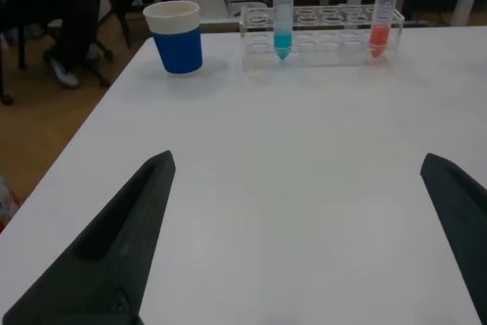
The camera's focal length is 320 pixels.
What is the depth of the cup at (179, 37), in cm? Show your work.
Actual size ~ 6.2 cm
Opposite edges: (154, 39), (199, 36)
Apparent size = sqrt((199 - 154)**2 + (39 - 36)**2) = 45 px
Depth = focal length * actual size / apparent size = 320 * 6.2 / 45 = 44.1 cm
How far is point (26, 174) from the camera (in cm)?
140.1
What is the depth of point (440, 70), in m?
0.482
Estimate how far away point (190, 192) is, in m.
0.309
